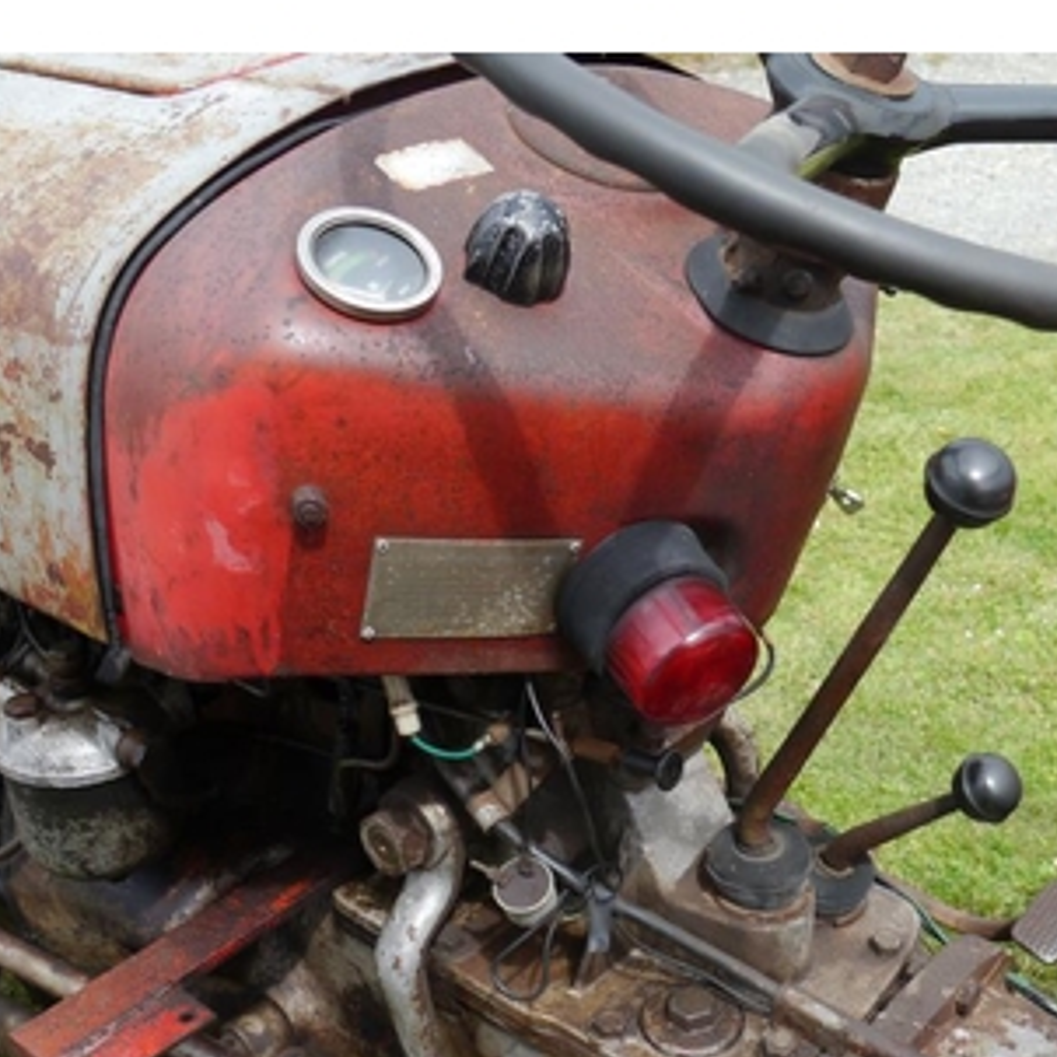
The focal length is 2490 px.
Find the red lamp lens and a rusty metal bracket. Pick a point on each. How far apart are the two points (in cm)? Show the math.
Red lamp lens: pixel (680, 652), depth ≈ 139.8 cm
Rusty metal bracket: pixel (162, 978), depth ≈ 165.0 cm
Offset across the image ≈ 40.0 cm
Depth offset = 165.0 - 139.8 = 25.2 cm
Straight-line distance = sqrt(offset across the image^2 + depth offset^2) = sqrt(40.0^2 + 25.2^2) = 47.3 cm
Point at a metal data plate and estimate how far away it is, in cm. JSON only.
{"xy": [467, 586], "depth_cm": 142.5}
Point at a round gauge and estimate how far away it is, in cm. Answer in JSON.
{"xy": [369, 264], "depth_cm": 137.1}
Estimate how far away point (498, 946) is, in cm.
164.4
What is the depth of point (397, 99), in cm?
151.1
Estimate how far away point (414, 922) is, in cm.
156.3
